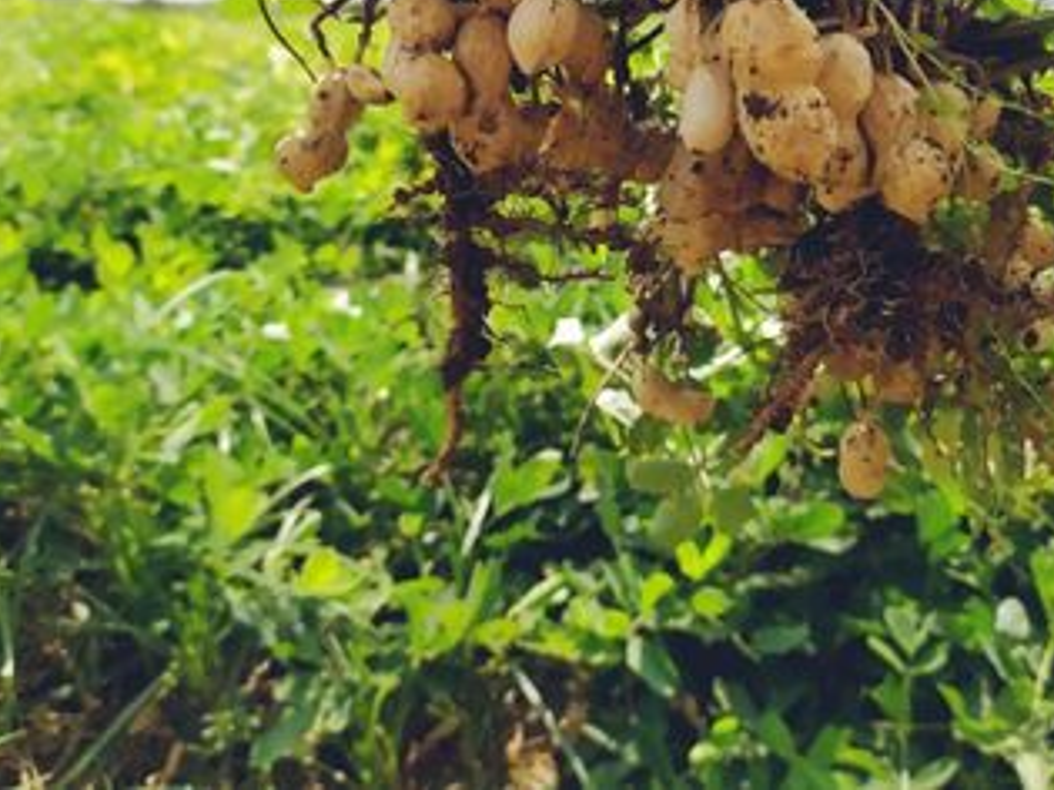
Let me know the depth of the root at (463, 289). Give it in cm. 53.7 centimetres.
Looking at the picture, what's the actual width of the root at (463, 289)? Give it in cm. 0.8 centimetres.
